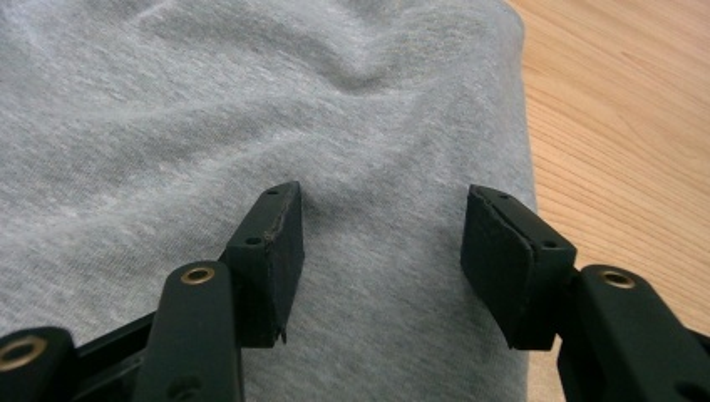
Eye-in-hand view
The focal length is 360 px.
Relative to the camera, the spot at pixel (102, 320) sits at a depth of 3 inches.
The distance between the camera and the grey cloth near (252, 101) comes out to 5 inches.
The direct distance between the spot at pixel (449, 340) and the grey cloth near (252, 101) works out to 4 inches.
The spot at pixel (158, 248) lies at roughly 4 inches from the camera.
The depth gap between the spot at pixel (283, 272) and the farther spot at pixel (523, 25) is 3 inches.
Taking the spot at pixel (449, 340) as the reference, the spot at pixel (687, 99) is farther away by 5 inches.
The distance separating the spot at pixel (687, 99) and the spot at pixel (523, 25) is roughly 5 inches.
